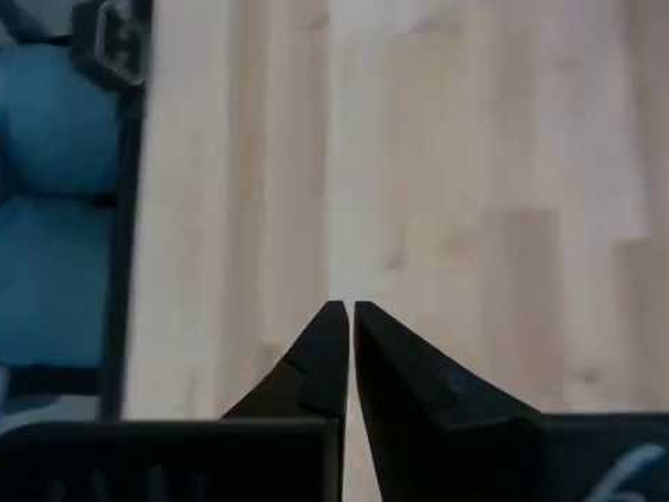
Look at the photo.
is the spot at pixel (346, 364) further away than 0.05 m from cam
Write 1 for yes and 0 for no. 1
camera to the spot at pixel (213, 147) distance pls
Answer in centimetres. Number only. 31
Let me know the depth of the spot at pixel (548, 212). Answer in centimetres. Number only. 26
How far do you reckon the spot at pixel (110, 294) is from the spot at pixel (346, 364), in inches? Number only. 11
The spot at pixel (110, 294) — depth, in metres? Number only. 0.31
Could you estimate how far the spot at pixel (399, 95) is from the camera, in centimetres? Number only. 29
